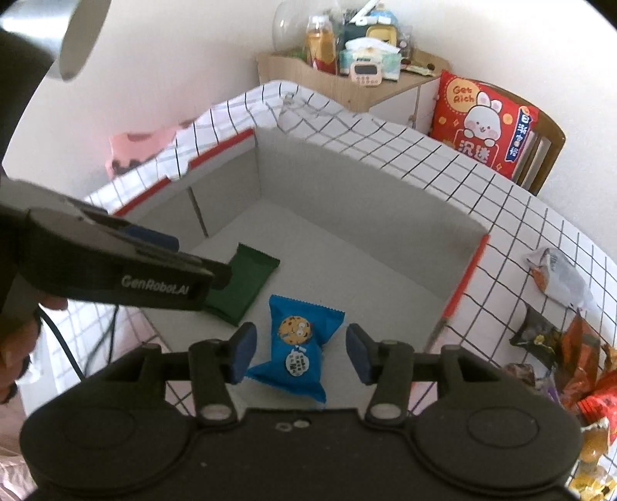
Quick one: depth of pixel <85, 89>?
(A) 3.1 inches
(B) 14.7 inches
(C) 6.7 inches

B

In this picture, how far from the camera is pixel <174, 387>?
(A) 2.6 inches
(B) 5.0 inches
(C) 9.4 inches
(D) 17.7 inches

C

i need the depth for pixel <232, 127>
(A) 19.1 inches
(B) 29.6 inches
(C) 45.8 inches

A

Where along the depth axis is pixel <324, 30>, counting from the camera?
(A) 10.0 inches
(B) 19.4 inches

B

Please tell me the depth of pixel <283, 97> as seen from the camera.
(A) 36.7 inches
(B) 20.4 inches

B

